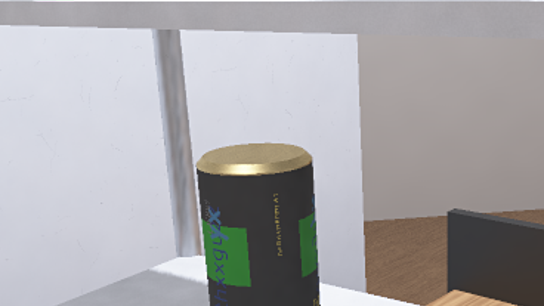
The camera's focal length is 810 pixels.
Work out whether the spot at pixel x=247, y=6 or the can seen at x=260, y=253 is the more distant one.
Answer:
the can seen at x=260, y=253
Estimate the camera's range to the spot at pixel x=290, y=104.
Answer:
1124 millimeters
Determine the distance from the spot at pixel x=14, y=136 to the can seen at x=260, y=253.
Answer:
480 millimeters
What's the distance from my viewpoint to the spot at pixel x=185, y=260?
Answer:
670 millimeters
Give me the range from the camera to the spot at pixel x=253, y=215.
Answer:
447 millimeters
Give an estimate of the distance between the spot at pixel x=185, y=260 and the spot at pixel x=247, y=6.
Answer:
359 millimeters
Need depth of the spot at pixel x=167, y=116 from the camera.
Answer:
655 millimeters
